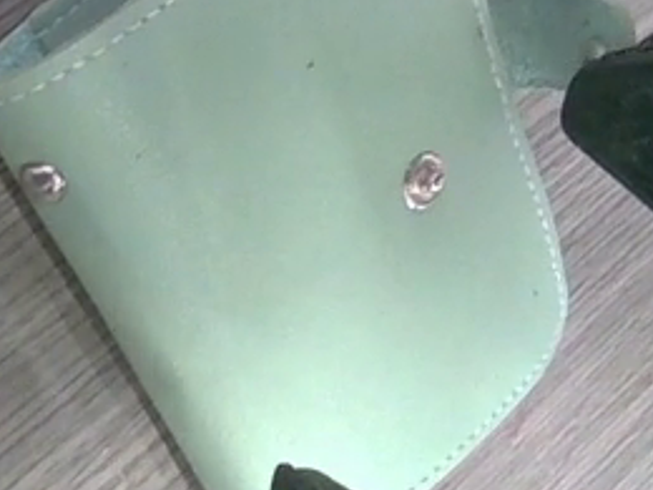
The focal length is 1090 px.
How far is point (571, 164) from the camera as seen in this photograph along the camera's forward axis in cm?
24.3

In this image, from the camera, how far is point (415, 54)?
0.176m

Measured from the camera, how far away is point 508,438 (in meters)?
0.251

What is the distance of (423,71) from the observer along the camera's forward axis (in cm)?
17.8

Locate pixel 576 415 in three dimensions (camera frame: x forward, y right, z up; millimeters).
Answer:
(266, 55, -40)

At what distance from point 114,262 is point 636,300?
0.154 meters

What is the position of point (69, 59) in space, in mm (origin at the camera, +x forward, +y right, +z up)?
(139, -33, 24)

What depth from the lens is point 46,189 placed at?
146 millimetres

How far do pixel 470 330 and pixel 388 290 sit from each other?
0.023 meters

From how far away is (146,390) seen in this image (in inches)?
6.72

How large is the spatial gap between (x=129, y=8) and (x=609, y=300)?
0.155 meters

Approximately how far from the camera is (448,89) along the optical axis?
18.3cm

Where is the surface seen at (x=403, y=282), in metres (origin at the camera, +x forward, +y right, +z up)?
(0.186, 0.011, -0.006)

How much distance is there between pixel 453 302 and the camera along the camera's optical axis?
0.195m

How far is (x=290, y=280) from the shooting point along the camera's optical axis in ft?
0.556
